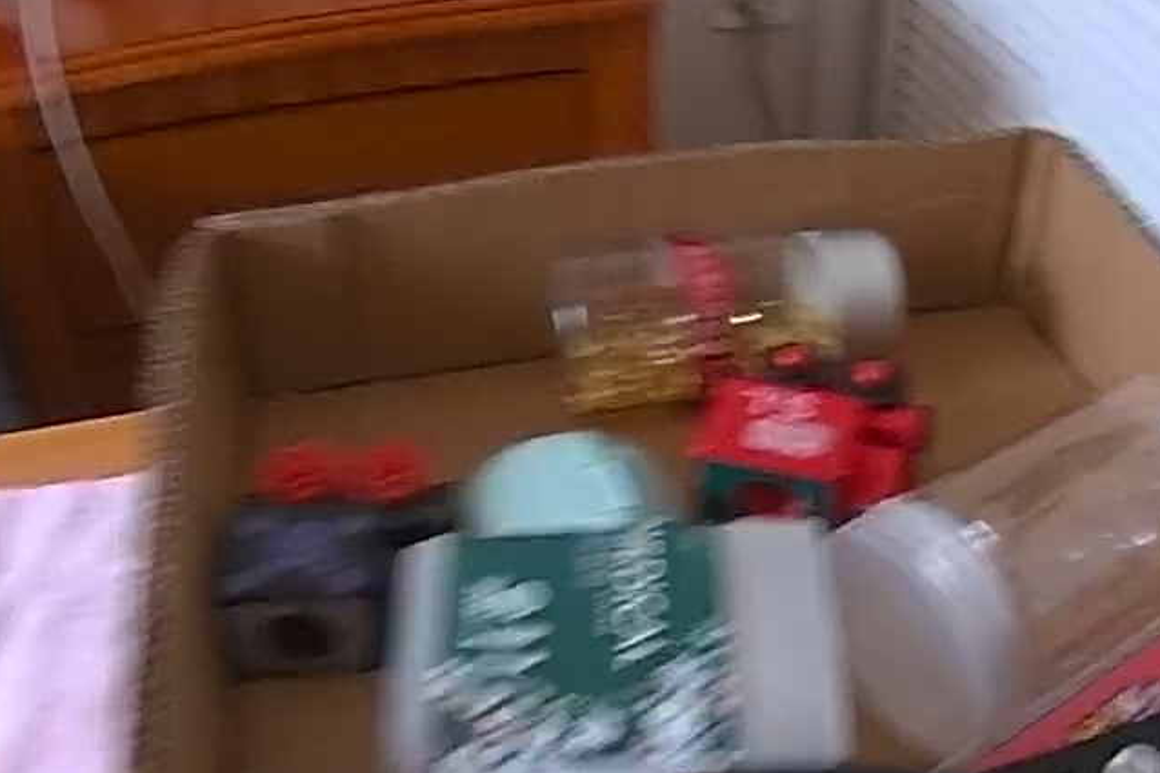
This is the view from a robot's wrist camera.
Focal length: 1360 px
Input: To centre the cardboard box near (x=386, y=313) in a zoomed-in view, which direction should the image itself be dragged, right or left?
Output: Right.
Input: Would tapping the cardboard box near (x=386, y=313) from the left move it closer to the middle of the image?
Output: Yes.
